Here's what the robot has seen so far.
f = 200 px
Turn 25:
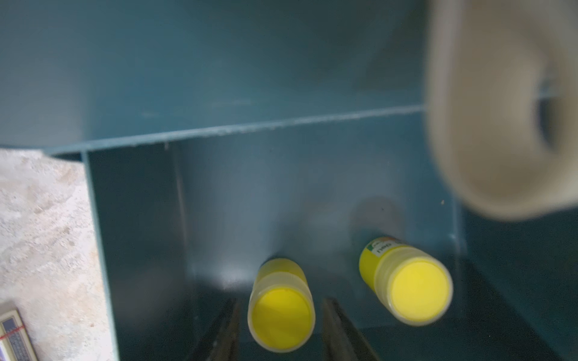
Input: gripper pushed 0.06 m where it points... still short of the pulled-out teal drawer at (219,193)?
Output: yes
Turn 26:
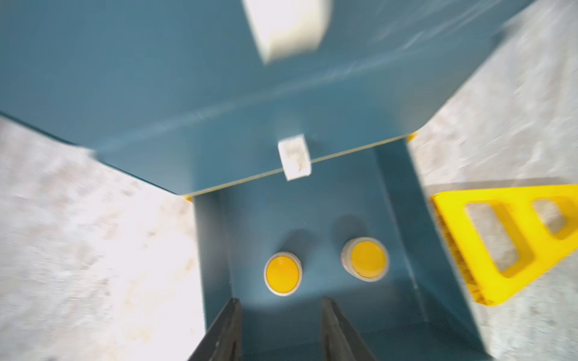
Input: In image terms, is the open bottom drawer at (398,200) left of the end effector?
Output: no
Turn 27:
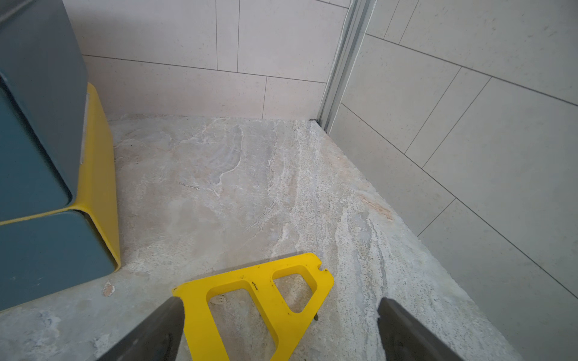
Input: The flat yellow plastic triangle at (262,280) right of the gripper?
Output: no
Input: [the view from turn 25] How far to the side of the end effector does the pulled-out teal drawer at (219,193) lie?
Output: left 0.047 m
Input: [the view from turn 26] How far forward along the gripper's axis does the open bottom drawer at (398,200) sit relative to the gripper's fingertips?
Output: 0.108 m
